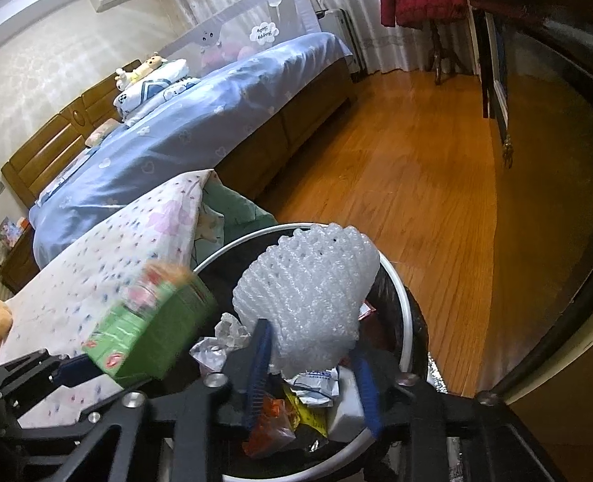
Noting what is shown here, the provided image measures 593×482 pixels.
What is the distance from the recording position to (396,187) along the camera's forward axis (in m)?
0.94

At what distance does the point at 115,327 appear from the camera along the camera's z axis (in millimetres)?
137

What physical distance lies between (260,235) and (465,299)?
0.57 metres

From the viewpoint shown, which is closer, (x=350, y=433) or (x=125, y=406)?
(x=125, y=406)

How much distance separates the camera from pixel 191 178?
387 millimetres

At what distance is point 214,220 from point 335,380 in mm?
268

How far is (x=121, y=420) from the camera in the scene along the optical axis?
5.5 centimetres

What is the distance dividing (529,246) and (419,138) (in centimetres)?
106.2

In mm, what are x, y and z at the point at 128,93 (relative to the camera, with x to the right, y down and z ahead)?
(-1103, -976, 1410)

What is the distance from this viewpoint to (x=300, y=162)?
1.26 metres

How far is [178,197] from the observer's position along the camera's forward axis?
0.34 meters

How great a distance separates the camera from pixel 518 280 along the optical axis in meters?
0.24

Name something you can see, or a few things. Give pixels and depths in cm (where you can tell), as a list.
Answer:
- yellow packet (309,416): 22.1 cm
- orange wrapper (272,425): 20.3 cm
- white foam net sleeve (309,293)
- blue-covered bed (191,134): 75.9 cm

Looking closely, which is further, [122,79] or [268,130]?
[122,79]

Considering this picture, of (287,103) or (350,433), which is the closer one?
(350,433)

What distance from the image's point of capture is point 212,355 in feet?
0.74

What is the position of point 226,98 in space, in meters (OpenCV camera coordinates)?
(-0.241, -0.488, 0.853)

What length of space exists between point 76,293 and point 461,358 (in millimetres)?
706
